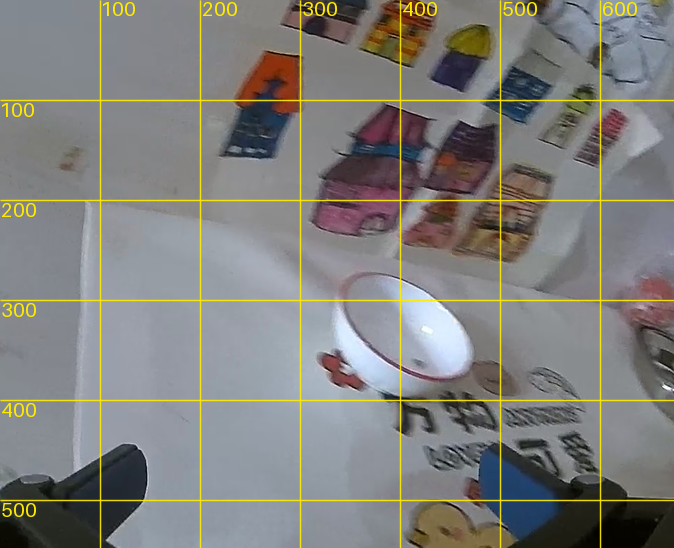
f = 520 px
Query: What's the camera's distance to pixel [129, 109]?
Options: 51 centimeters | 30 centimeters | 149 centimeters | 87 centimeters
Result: 30 centimeters
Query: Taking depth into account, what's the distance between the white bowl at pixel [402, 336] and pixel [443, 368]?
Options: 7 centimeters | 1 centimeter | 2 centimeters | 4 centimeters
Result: 4 centimeters
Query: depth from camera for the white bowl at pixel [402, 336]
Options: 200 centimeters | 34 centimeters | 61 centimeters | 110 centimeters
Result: 34 centimeters
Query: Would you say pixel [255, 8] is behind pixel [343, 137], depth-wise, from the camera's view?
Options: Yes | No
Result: No
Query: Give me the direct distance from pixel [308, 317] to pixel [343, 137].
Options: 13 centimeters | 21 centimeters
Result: 13 centimeters
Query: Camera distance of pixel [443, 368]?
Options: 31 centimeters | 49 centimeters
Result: 31 centimeters
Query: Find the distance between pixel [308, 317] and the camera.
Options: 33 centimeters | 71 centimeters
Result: 33 centimeters
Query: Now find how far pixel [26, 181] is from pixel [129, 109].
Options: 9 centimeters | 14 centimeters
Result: 9 centimeters
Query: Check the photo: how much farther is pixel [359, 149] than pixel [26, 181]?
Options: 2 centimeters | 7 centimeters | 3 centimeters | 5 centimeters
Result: 7 centimeters
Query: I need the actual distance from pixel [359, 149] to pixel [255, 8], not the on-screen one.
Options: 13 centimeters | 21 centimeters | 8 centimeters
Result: 13 centimeters
